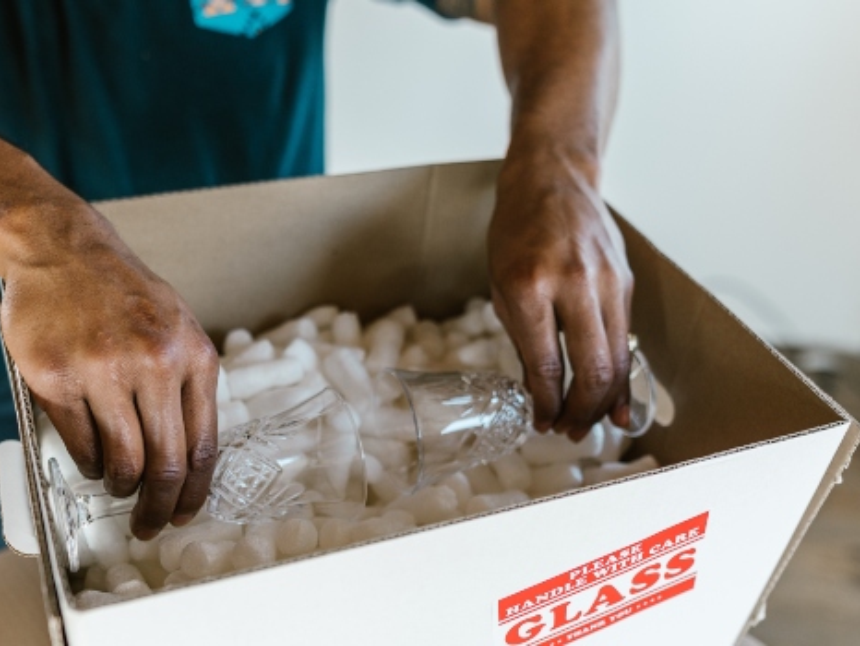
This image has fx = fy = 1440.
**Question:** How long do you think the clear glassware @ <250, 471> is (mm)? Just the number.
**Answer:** 177

